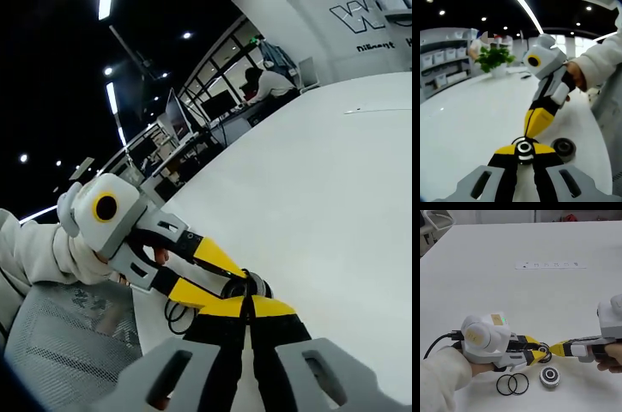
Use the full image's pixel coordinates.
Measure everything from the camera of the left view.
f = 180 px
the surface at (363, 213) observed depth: 12 cm.
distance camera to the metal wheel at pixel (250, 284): 13 cm.
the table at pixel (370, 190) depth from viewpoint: 12 cm.
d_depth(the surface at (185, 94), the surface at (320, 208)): 418 cm.
